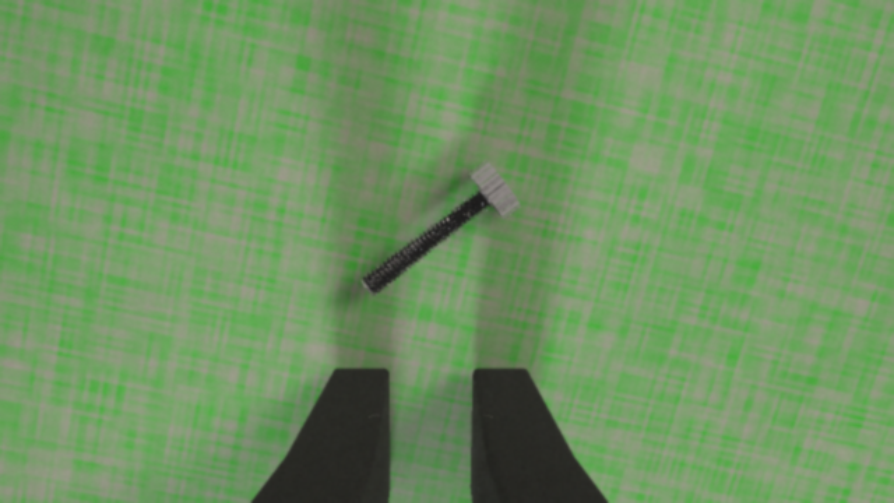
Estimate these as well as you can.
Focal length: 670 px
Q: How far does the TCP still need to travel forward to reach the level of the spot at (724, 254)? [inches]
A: Approximately 0.2 inches
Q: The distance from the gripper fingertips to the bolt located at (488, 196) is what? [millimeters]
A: Approximately 44 millimeters
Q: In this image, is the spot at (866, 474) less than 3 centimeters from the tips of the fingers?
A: Nope
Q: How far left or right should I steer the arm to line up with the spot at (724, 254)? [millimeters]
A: 52 millimeters to the right
